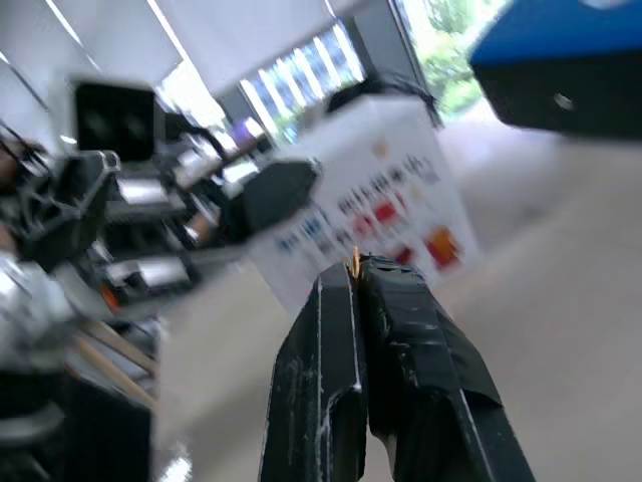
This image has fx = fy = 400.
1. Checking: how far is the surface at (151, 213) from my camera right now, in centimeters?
17.3 cm
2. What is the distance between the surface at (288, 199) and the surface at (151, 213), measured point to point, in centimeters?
6.0 cm
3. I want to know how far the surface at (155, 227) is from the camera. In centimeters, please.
17.5 cm
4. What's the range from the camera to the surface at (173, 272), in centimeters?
17.2 cm
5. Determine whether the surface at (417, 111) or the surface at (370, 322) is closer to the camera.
the surface at (370, 322)
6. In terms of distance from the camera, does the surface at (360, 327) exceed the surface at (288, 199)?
no
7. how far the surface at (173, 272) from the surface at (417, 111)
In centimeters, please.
18.9 cm
